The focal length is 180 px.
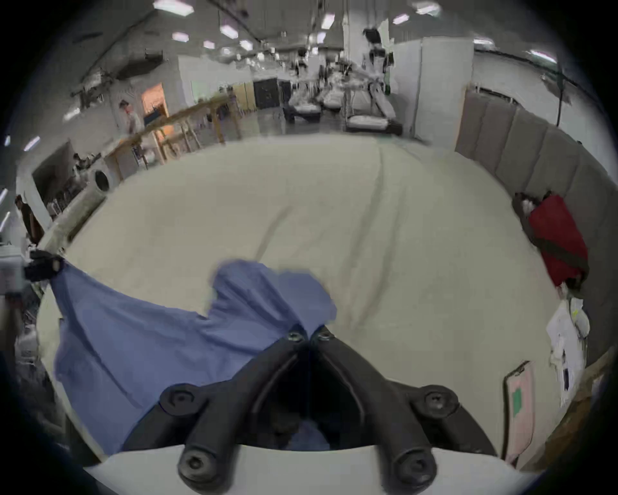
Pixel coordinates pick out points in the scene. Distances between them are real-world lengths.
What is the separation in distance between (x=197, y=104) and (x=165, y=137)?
1.77 m

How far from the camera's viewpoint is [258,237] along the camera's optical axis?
28.2 cm

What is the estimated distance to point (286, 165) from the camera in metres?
0.47

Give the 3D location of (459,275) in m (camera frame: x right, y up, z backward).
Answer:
(0.225, -0.041, -0.210)

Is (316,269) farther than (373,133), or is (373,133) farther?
(373,133)

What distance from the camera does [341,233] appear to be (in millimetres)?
279

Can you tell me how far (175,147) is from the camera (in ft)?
7.66

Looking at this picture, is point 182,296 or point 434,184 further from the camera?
point 434,184

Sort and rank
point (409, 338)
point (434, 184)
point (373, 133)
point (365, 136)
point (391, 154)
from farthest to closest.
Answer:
point (373, 133)
point (365, 136)
point (391, 154)
point (434, 184)
point (409, 338)

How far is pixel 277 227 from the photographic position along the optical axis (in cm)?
29.7

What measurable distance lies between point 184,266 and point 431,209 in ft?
1.54

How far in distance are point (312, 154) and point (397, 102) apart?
3272mm

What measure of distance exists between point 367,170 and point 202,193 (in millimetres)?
432

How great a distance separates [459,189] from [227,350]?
598 millimetres

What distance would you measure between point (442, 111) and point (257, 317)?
295.9cm

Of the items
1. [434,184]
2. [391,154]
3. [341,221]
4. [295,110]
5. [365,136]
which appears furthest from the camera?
[295,110]

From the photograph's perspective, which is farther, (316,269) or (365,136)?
(365,136)

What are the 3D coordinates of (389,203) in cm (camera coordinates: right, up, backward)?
(15.7, 8.6, -32.8)

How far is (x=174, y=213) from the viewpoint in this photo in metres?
0.36

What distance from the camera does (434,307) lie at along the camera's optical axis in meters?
0.19

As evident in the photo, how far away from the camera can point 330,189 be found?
36.9 centimetres

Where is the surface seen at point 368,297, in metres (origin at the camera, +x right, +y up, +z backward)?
(0.071, -0.059, -0.205)

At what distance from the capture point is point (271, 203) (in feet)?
1.13
